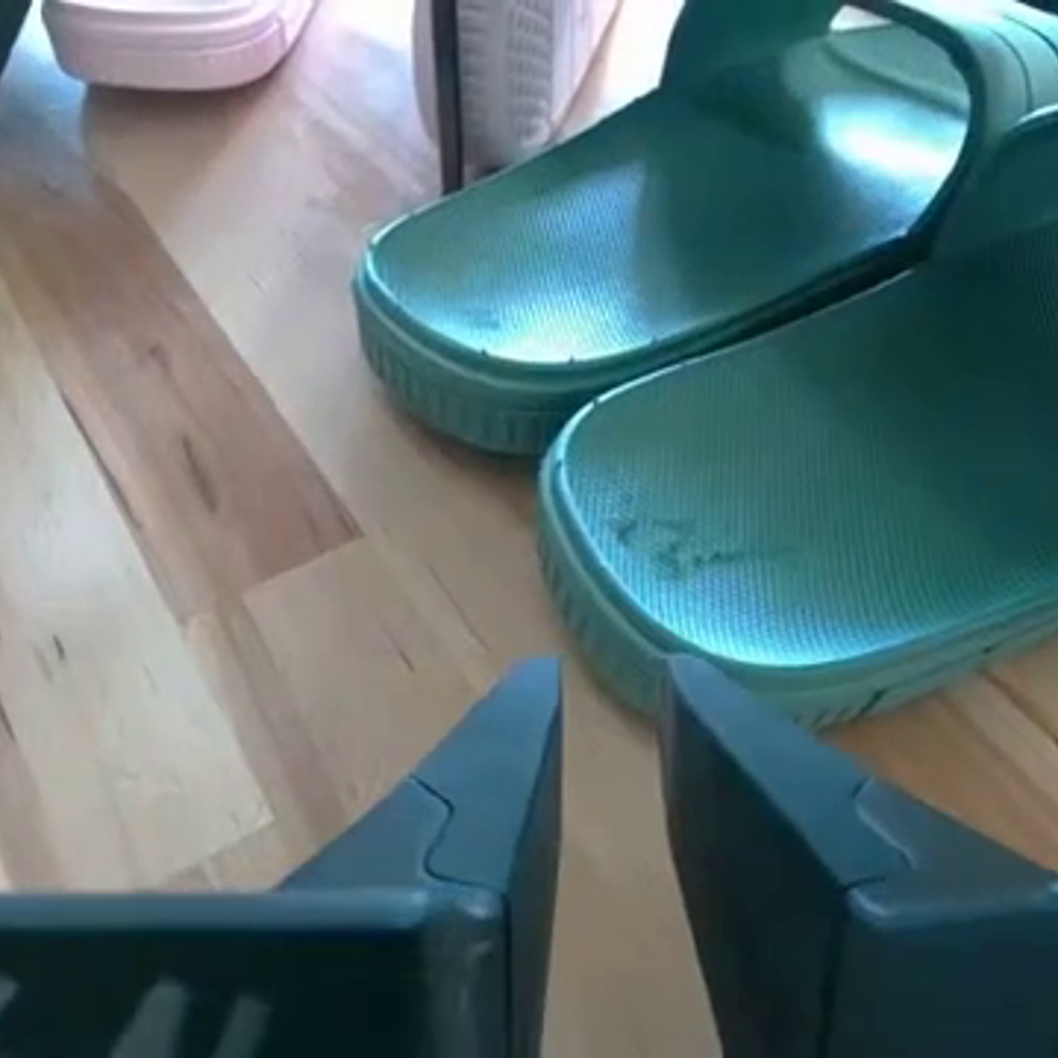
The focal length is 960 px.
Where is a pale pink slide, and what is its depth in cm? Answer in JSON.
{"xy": [207, 60], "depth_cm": 31.3}
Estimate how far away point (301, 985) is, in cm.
3.6
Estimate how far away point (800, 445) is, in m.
0.198
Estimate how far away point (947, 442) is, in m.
0.200
